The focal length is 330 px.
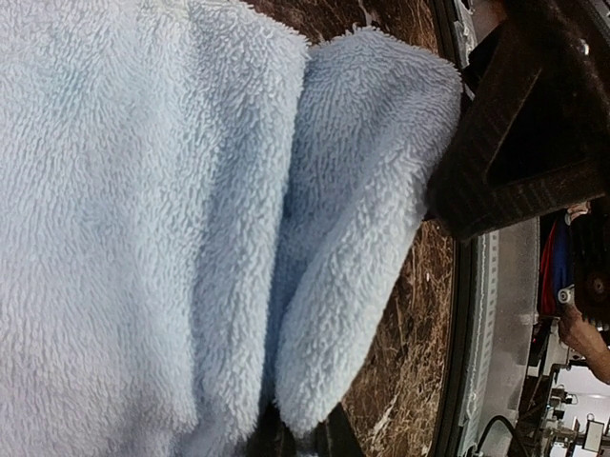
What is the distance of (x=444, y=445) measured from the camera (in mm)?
232

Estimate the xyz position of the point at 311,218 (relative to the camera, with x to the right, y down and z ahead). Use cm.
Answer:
(0.4, -0.3, 9.7)

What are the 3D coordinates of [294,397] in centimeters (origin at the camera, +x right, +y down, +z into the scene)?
(-0.1, 4.0, 7.2)

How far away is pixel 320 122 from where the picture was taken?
95mm

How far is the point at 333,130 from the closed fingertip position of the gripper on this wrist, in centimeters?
8.4

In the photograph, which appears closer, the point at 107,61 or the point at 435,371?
the point at 107,61

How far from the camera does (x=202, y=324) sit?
85 millimetres

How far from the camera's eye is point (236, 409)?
0.077 m

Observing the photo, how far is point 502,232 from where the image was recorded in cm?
31.1

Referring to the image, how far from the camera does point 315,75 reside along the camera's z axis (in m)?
0.097

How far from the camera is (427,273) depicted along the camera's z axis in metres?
0.188

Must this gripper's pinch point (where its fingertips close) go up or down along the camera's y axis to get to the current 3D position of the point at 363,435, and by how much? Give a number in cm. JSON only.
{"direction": "down", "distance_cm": 5.5}

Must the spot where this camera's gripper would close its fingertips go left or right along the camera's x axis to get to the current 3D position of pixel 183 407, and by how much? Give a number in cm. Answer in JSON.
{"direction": "left", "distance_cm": 3.5}

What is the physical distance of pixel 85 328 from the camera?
6.6 cm

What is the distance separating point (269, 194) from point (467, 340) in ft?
0.801

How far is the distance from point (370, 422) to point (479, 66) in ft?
0.590

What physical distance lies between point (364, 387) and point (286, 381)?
0.091 m

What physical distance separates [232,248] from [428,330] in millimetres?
157

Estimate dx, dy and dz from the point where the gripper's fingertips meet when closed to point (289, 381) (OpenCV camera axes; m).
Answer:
(-0.004, -0.017, -0.019)

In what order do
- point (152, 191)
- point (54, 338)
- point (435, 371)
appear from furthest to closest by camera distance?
point (435, 371), point (152, 191), point (54, 338)

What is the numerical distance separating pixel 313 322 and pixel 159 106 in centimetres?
7.0

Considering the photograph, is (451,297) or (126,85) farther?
(451,297)

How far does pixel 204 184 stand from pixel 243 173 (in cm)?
1.1

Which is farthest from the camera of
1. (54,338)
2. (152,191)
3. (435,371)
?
(435,371)

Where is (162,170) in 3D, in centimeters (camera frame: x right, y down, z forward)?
(-3.6, -1.6, 8.2)

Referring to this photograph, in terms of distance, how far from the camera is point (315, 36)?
0.128m
